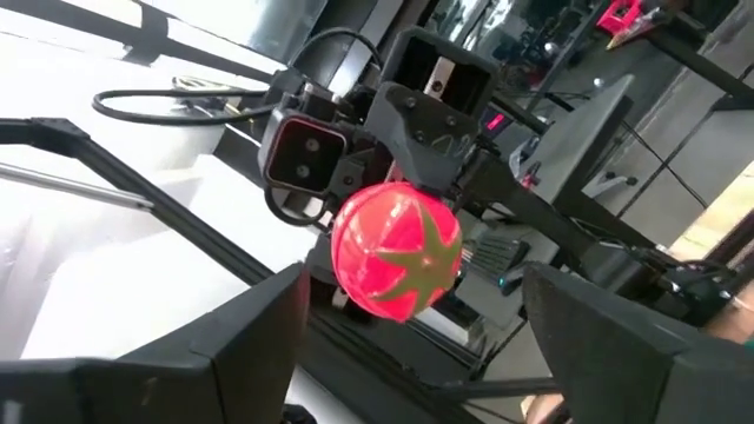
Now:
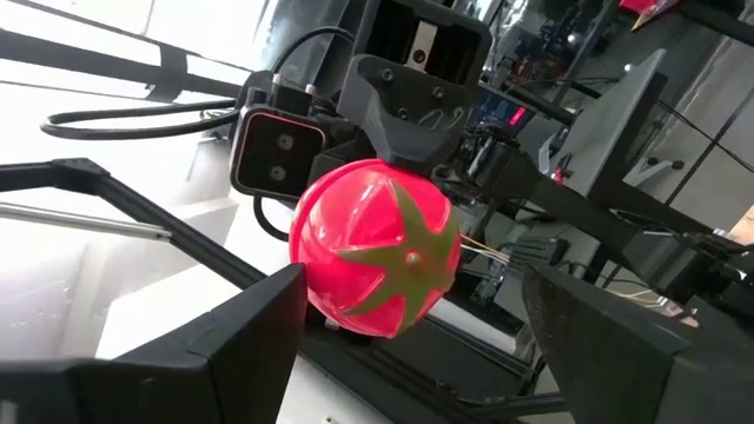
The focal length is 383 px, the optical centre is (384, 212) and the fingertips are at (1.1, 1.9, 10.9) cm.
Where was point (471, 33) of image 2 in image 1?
[483, 73]
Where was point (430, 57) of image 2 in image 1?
[446, 87]
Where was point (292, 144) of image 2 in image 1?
[318, 147]
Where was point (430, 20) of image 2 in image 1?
[449, 57]
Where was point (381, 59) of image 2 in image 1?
[407, 89]
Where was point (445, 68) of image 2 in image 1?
[456, 97]
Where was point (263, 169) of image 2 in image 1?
[291, 166]
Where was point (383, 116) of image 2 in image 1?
[408, 142]
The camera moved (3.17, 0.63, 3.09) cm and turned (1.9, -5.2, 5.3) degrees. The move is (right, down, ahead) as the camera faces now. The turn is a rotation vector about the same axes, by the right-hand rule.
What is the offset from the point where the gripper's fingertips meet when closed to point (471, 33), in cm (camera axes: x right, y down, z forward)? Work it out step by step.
In image 1: (483, 73)
Lens distortion: small
Corrected for the turn = (483, 73) rotated by (-1.9, 5.2, -5.3) degrees = (507, 73)
Parallax in y = 73 - 33 = 40 px
Pixels from centre = 73 - 212 = -139 px
Depth = (focal length × move down - pixels from centre × move ahead) / parallax = (383 × 0.63 - (-139) × 3.09) / 40 = (241.29 - (-429.51)) / 40 = 670.8 / 40 = 16.8 cm
Right of the camera = (x - centre x) × depth / focal length = (471 - 384) × 16.8 / 383 = 3.8 cm
Down from the camera = (y - centre y) × depth / focal length = (33 - 212) × 16.8 / 383 = -7.9 cm
Offset = (right, down, depth) - fingertips = (3.8, -7.9, 16.8) - (1.1, 1.9, 10.9) = (2.7, -9.8, 5.9) cm
Would closing now pinch that exact spot? no
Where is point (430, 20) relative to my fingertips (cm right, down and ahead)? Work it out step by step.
In image 1: (449, 57)
Lens distortion: small
Corrected for the turn = (449, 57) rotated by (-1.9, 5.2, -5.3) degrees = (470, 62)
Parallax in y = 62 - 20 = 42 px
Pixels from centre = 62 - 212 = -150 px
Depth = (focal length × move down - pixels from centre × move ahead) / parallax = (383 × 0.63 - (-150) × 3.09) / 42 = (241.29 - (-463.5)) / 42 = 704.79 / 42 = 16.8 cm
Right of the camera = (x - centre x) × depth / focal length = (430 - 384) × 16.8 / 383 = 2.0 cm
Down from the camera = (y - centre y) × depth / focal length = (20 - 212) × 16.8 / 383 = -8.4 cm
Offset = (right, down, depth) - fingertips = (2.0, -8.4, 16.8) - (1.1, 1.9, 10.9) = (0.9, -10.3, 5.9) cm
Would closing now pinch that exact spot? no
